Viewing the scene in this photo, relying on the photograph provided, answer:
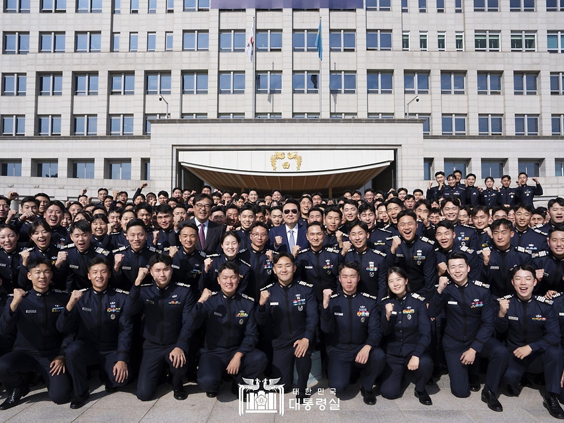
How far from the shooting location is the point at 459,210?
8.73 metres

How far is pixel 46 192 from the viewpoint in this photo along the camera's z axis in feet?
78.6

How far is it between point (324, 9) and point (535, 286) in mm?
31120

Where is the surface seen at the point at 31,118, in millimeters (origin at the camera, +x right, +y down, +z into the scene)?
(-20721, -7721, 33135)

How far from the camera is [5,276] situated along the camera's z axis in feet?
22.8

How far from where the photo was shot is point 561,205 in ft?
26.5

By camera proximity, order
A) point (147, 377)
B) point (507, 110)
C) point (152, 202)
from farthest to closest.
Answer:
point (507, 110) → point (152, 202) → point (147, 377)

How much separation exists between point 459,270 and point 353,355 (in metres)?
2.02

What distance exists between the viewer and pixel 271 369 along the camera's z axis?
19.7ft

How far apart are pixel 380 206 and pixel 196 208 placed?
4.59 meters

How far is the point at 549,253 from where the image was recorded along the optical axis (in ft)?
22.3

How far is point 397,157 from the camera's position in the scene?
2350 cm

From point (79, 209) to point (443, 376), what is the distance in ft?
28.5

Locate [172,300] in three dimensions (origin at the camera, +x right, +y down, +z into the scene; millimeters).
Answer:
(-1664, 1359, 6052)

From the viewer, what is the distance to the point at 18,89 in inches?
1343

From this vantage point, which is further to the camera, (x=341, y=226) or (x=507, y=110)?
(x=507, y=110)

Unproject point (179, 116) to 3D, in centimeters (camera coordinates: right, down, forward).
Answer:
(-839, -777, 3246)

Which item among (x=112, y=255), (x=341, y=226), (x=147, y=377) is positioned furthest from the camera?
(x=341, y=226)

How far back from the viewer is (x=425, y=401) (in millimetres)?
5324

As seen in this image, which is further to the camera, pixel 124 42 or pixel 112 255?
pixel 124 42

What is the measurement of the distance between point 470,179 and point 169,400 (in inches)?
516

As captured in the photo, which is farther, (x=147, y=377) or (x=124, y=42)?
(x=124, y=42)

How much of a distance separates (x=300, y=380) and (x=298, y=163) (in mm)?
18327
